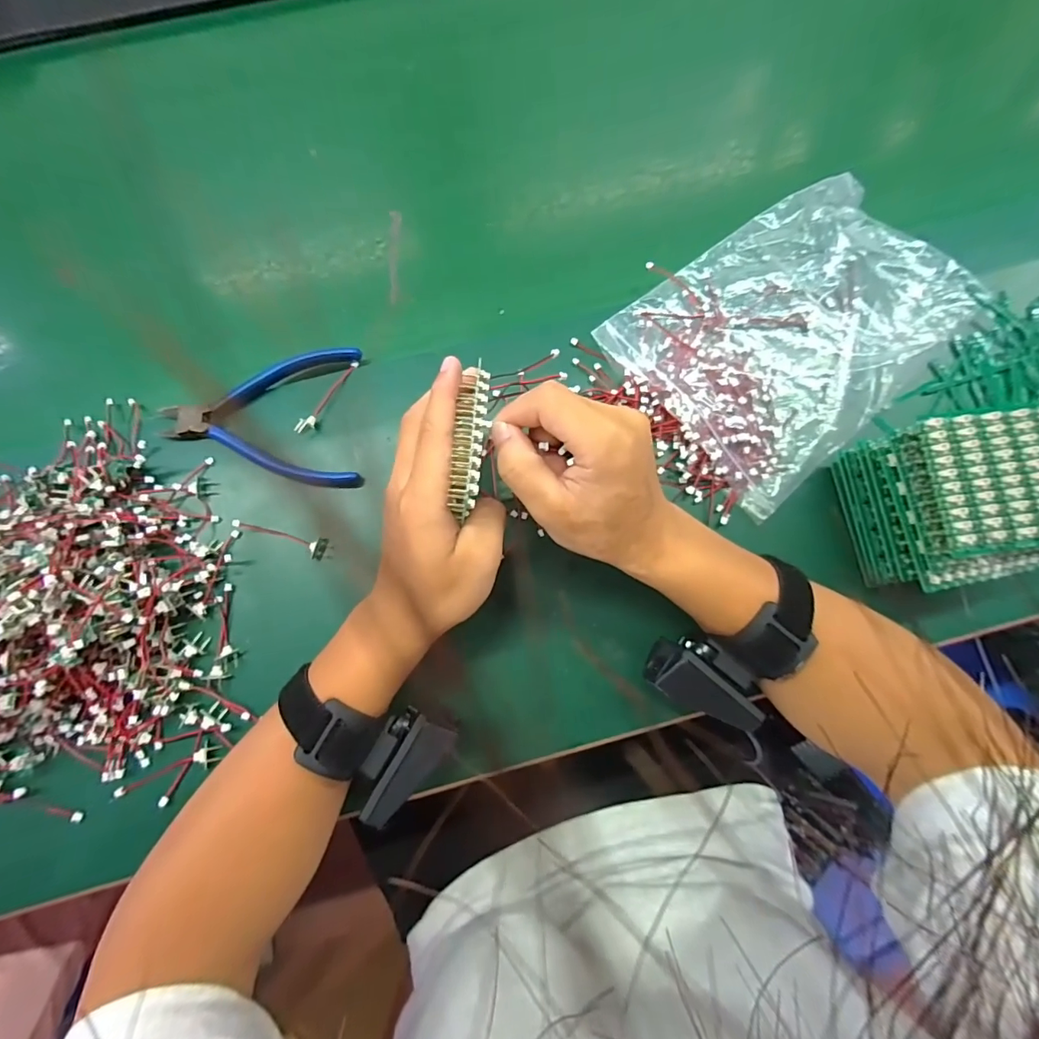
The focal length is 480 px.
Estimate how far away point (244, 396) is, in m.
0.329
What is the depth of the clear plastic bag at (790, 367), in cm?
34.7
